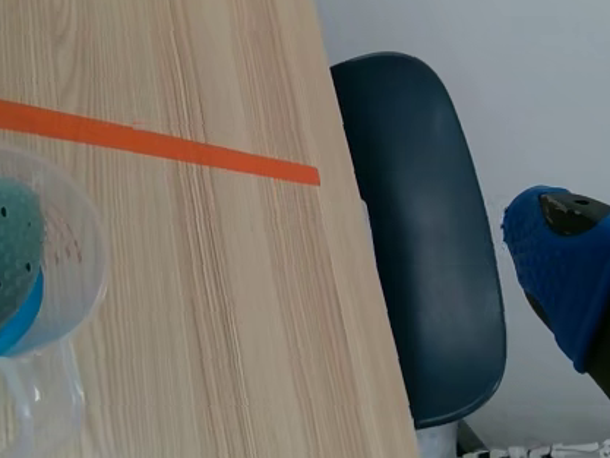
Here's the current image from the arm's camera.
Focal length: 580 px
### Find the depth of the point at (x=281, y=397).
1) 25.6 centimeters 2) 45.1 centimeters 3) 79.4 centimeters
2

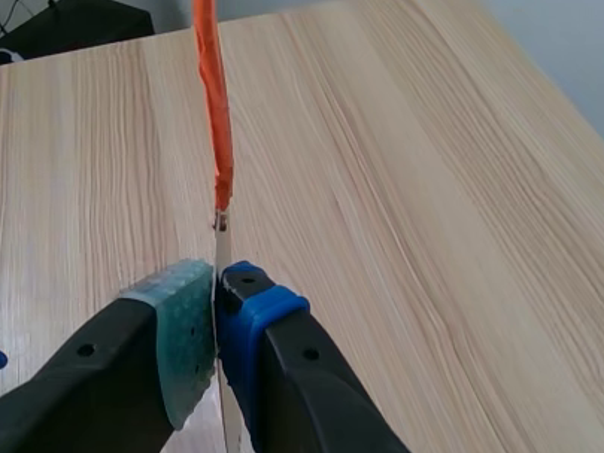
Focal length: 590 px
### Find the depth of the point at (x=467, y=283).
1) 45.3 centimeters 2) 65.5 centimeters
1

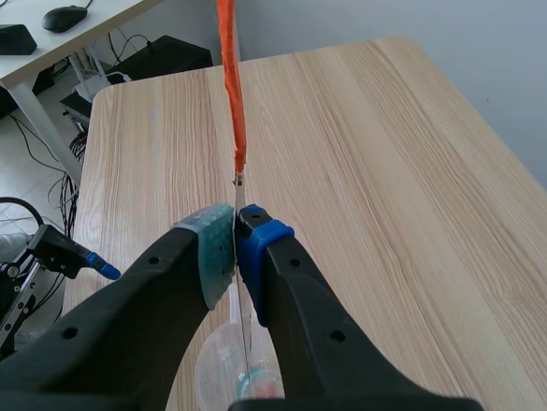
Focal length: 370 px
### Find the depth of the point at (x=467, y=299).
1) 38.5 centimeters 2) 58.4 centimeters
1

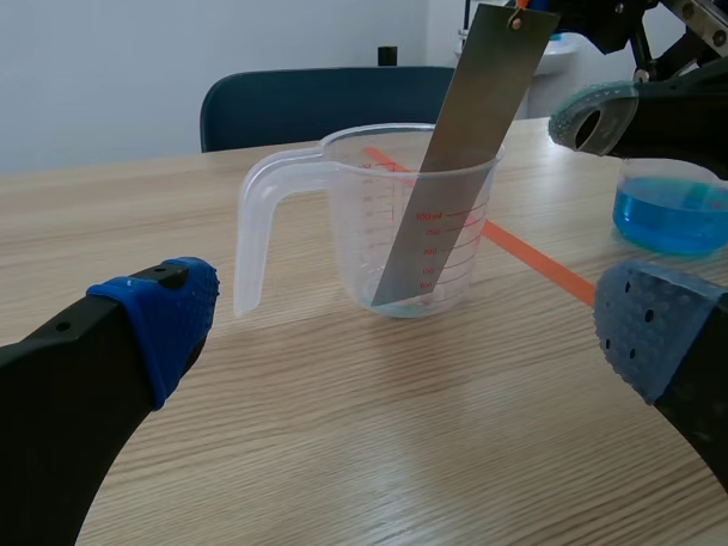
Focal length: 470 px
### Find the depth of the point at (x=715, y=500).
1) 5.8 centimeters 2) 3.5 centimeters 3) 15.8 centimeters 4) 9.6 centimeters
3

